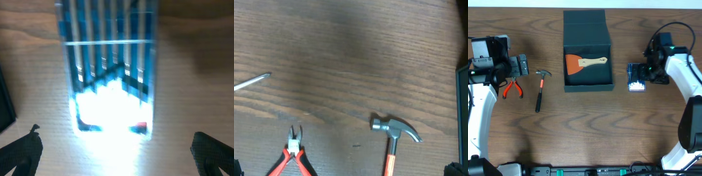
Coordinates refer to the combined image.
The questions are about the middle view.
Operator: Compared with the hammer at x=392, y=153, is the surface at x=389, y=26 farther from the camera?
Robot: Yes.
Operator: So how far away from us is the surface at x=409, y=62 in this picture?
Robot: 30.1 cm.
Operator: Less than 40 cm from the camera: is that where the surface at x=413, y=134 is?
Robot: Yes.
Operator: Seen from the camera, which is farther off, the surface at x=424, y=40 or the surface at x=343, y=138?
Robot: The surface at x=424, y=40.
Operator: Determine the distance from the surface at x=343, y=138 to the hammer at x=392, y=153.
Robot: 6.3 cm.
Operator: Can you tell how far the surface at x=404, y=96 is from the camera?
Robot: 28.8 cm.
